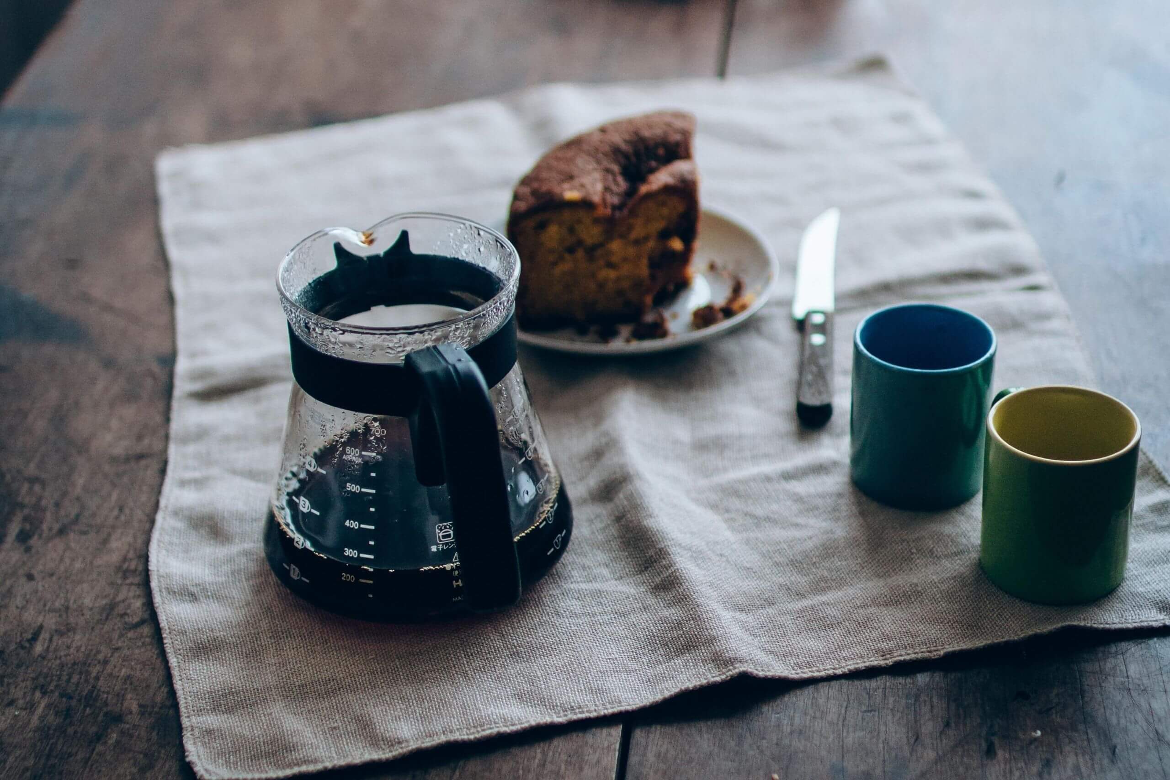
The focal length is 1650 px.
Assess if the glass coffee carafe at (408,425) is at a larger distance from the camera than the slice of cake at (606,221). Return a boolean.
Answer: false
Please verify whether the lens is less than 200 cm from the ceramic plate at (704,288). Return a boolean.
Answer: true
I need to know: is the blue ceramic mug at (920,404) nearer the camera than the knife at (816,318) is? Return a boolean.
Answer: true
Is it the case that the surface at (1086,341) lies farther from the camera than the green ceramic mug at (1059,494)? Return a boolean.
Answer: true
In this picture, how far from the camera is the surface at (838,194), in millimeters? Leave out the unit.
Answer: 1001
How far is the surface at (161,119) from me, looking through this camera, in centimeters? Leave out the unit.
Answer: 114.2
